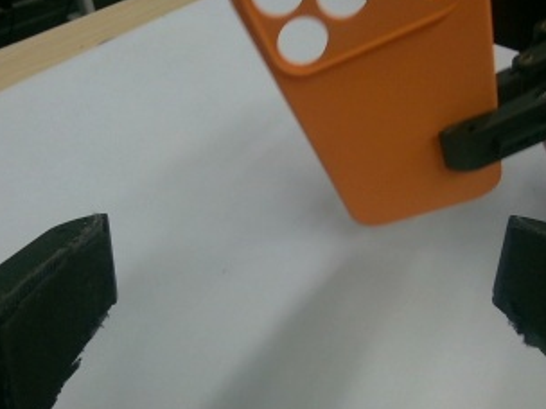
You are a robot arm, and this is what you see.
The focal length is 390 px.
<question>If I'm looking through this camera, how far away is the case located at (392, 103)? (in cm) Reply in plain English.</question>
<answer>The case located at (392, 103) lies at roughly 15 centimetres from the camera.</answer>
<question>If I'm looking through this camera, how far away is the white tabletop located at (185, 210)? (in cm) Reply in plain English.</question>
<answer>The white tabletop located at (185, 210) lies at roughly 25 centimetres from the camera.</answer>
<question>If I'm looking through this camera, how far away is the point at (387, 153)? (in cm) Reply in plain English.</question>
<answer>The point at (387, 153) lies at roughly 17 centimetres from the camera.</answer>
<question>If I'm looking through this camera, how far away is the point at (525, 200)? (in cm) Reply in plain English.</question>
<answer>The point at (525, 200) lies at roughly 28 centimetres from the camera.</answer>
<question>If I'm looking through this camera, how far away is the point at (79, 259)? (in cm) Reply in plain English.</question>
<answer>The point at (79, 259) lies at roughly 7 centimetres from the camera.</answer>
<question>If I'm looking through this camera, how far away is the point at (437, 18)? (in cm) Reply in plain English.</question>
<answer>The point at (437, 18) lies at roughly 13 centimetres from the camera.</answer>
